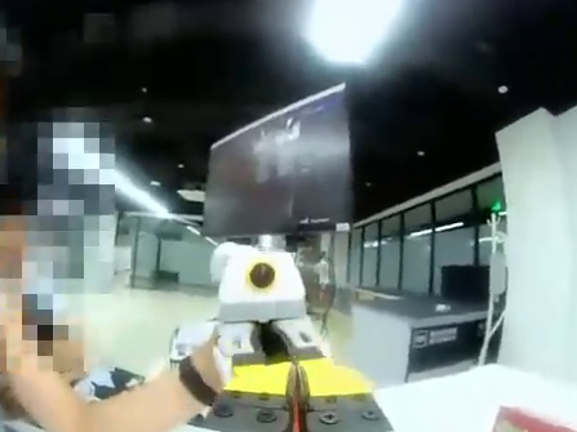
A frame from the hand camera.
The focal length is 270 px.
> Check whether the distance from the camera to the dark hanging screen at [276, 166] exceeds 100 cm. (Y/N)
N
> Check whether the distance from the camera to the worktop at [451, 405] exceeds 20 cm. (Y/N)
Y
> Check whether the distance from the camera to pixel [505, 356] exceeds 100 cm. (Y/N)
Y
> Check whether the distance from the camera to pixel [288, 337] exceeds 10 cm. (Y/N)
Y
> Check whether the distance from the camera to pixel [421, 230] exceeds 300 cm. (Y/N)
Y
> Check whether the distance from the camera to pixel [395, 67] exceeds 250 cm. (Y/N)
N
